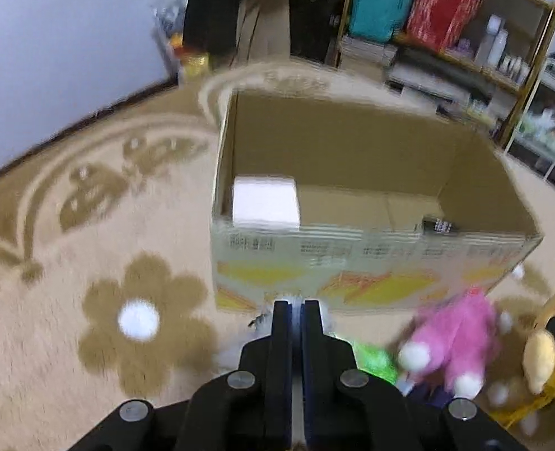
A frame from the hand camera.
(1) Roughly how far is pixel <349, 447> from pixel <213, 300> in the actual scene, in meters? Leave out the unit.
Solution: 0.220
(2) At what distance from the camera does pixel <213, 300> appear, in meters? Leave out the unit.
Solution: 0.270
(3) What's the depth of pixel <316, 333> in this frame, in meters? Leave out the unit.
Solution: 0.097
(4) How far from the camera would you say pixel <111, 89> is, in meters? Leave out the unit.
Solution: 1.110
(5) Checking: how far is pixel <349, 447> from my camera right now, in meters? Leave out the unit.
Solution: 0.060
